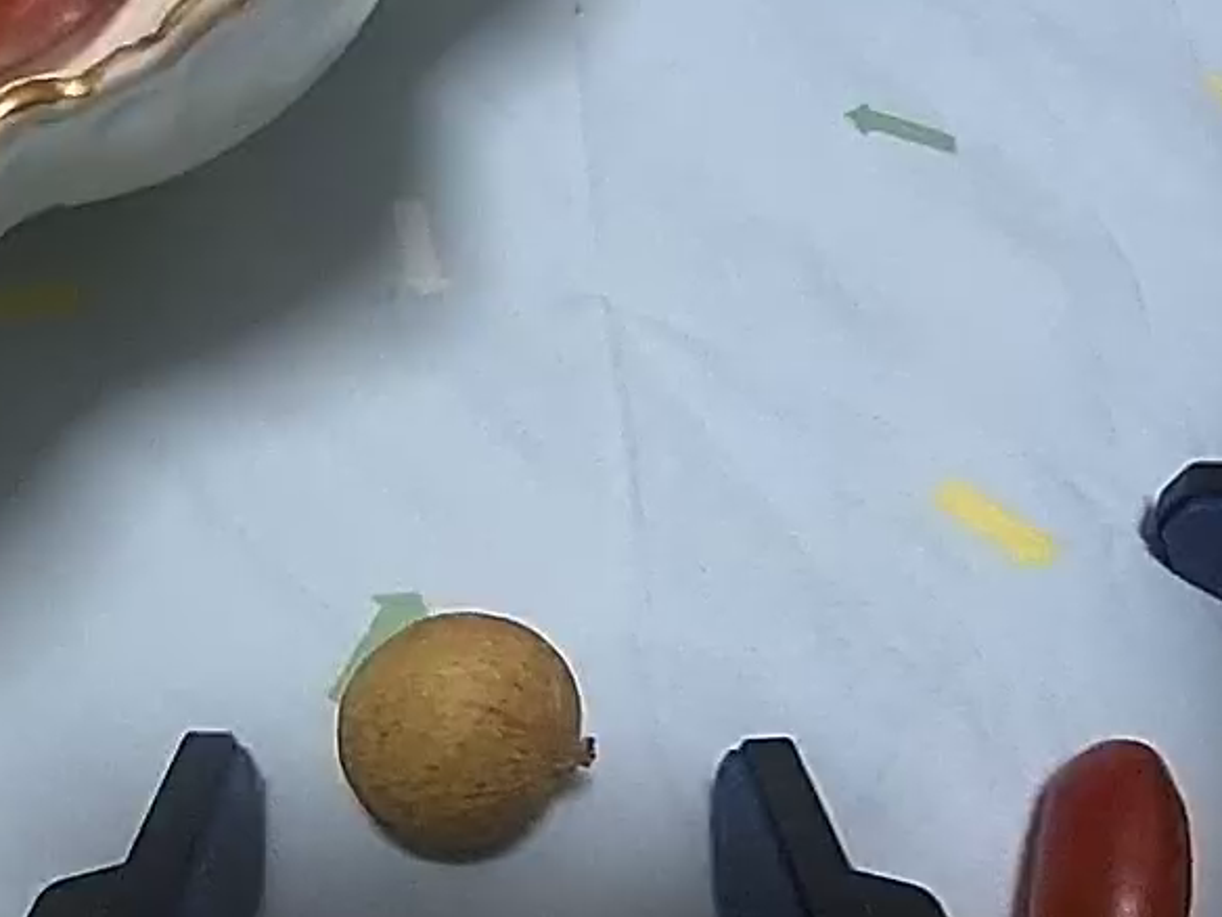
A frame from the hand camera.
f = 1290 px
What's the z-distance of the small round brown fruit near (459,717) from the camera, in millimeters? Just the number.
111
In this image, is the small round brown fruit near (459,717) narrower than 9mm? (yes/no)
no
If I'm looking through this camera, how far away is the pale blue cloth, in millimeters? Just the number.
151
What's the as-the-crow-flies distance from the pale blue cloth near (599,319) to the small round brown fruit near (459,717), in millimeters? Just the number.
58
